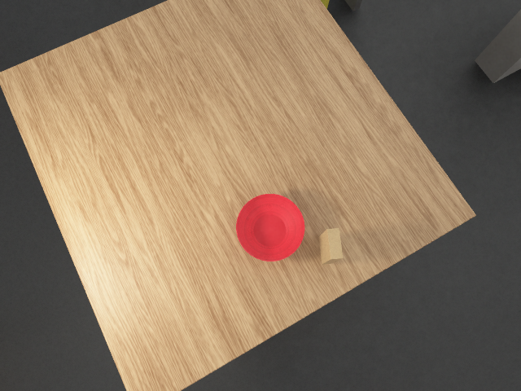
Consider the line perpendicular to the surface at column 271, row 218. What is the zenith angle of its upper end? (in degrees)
About 2°
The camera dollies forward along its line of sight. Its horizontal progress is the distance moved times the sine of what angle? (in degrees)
About 16°
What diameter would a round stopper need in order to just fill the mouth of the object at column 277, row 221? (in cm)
About 19.4 cm
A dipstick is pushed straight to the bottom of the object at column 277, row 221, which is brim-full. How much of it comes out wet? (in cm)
About 5.5 cm
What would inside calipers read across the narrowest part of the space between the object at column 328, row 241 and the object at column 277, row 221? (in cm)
About 5.0 cm
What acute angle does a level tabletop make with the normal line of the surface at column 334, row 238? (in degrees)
About 90°
